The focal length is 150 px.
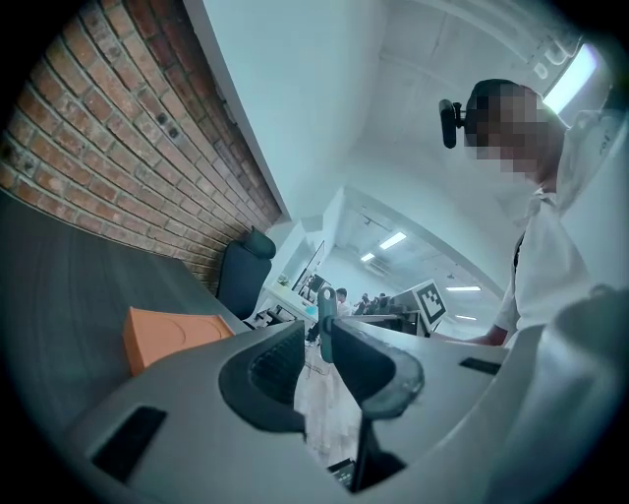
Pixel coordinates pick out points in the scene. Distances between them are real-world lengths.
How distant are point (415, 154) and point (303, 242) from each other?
2031 millimetres

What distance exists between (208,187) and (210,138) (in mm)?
225

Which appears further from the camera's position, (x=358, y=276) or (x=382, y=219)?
(x=358, y=276)

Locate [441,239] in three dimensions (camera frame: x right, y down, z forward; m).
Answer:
(1.381, -0.109, 1.340)

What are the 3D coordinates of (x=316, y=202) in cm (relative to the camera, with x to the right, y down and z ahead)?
(1.3, -45.2, 137.8)

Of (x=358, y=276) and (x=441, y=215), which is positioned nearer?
(x=441, y=215)

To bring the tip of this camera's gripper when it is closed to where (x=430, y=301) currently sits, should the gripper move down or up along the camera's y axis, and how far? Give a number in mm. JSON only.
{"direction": "down", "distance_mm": 22}

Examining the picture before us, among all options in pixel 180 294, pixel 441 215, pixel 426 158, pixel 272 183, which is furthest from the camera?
pixel 426 158

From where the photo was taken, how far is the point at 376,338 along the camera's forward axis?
7.6 centimetres

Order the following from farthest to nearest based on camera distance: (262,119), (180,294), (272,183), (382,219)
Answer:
(382,219), (272,183), (262,119), (180,294)

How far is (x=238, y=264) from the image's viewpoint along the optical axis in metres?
0.878

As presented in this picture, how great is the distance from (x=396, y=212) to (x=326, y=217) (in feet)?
2.472

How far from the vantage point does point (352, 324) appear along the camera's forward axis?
9.7 centimetres

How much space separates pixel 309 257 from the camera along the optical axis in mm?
2641

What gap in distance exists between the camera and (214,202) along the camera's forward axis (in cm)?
66.0

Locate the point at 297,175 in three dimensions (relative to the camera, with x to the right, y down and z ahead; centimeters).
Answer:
(-13.0, -52.8, 99.3)

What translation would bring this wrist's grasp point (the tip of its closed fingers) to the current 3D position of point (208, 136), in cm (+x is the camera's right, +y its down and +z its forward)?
(-44.0, -51.3, 32.6)

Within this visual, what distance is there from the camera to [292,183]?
0.999m

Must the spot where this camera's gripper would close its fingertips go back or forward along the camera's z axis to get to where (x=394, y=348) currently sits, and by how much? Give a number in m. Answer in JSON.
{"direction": "back", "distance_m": 0.047}

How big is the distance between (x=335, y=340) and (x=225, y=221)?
921 mm

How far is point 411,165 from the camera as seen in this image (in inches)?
62.01

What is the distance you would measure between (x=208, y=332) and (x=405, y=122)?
7.894 ft

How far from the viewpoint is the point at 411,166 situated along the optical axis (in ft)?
5.158

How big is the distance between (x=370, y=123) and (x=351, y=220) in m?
2.562

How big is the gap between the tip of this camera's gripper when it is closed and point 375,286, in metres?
5.142

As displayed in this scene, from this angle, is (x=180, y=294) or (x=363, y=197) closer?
(x=180, y=294)

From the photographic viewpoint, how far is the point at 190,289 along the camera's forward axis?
47.4 cm
